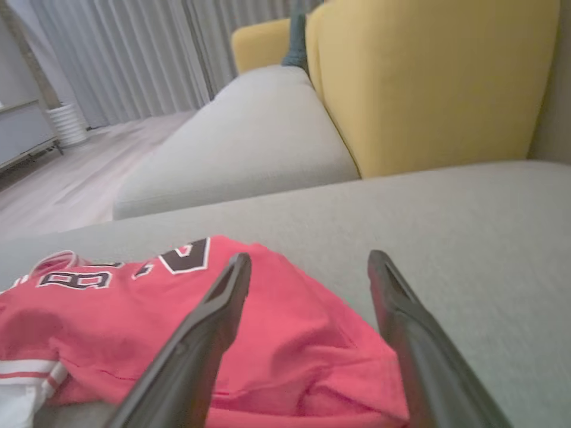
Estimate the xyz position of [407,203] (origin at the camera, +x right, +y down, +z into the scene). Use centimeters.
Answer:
(14.7, -1.3, 34.5)

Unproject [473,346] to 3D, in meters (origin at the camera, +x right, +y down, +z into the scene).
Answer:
(0.126, 0.089, 0.181)

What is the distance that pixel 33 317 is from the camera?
0.212 metres

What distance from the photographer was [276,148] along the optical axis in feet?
2.241

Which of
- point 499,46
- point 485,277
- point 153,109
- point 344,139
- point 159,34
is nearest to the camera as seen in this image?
point 485,277

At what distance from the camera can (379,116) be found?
52.1 centimetres

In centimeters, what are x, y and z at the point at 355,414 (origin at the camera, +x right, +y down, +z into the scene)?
(3.7, 10.5, 14.3)

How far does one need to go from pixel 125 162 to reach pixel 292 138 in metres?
1.906

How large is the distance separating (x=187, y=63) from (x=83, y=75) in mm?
1228

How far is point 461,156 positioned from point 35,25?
4.463 meters

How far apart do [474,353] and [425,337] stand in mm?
154

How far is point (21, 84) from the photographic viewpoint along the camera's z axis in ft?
9.563

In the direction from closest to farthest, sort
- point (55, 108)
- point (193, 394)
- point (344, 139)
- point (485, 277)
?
point (193, 394)
point (485, 277)
point (344, 139)
point (55, 108)

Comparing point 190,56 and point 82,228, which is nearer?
point 82,228

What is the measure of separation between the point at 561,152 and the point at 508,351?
0.475 m

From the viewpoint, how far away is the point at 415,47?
44.7 cm

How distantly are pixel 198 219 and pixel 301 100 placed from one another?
2.705 ft

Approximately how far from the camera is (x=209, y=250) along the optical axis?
0.255m

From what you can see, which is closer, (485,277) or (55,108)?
(485,277)

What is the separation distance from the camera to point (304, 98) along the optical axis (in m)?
1.150

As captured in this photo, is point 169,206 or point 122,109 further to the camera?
point 122,109

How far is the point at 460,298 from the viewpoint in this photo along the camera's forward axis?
0.214 m

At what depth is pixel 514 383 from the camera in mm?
158
